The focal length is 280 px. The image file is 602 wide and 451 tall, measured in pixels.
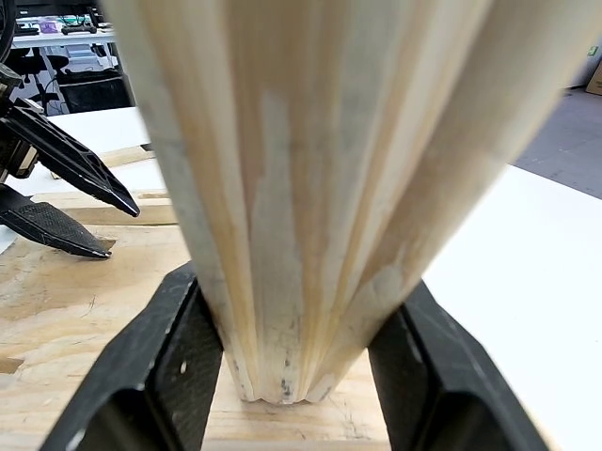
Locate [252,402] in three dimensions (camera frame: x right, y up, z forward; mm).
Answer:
(-16, -58, 105)

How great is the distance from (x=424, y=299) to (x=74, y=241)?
200 millimetres

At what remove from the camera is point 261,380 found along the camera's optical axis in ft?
0.294

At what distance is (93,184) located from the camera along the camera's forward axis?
0.173 m

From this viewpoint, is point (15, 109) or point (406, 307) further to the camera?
point (15, 109)

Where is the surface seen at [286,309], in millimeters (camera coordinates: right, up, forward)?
(-2, -15, 64)

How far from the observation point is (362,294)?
0.061 m

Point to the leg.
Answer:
(301, 187)

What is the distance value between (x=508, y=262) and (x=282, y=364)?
18.6 centimetres

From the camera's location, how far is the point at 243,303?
0.208 ft

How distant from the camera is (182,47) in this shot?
0.036 meters

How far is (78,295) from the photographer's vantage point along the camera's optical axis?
0.545 feet

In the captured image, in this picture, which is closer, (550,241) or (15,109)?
(15,109)

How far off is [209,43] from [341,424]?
11.2 centimetres

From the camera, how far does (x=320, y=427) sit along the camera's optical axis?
0.100m

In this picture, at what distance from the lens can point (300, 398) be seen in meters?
0.098

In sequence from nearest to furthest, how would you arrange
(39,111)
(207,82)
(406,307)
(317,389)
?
(207,82)
(406,307)
(317,389)
(39,111)

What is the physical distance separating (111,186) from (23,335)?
0.093 m
